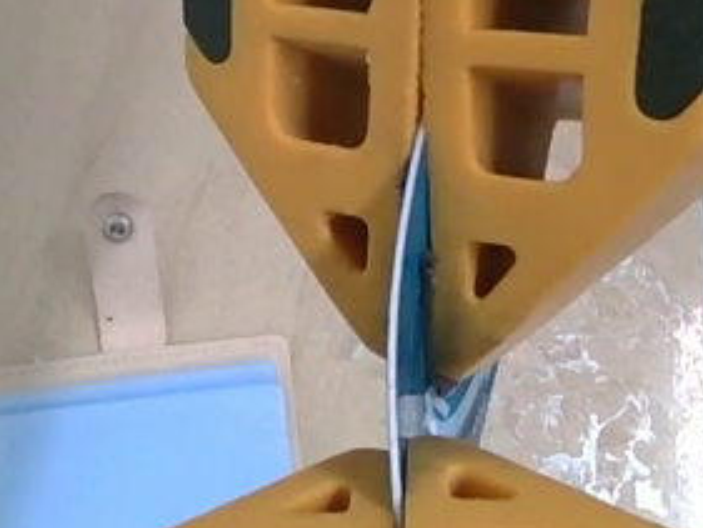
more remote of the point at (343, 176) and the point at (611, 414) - The point at (611, 414).
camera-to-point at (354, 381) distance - 34 centimeters.
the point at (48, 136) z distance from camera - 38 centimeters.
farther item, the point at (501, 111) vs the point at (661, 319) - The point at (661, 319).
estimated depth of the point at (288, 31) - 9 centimeters.
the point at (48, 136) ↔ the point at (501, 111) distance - 32 centimeters.
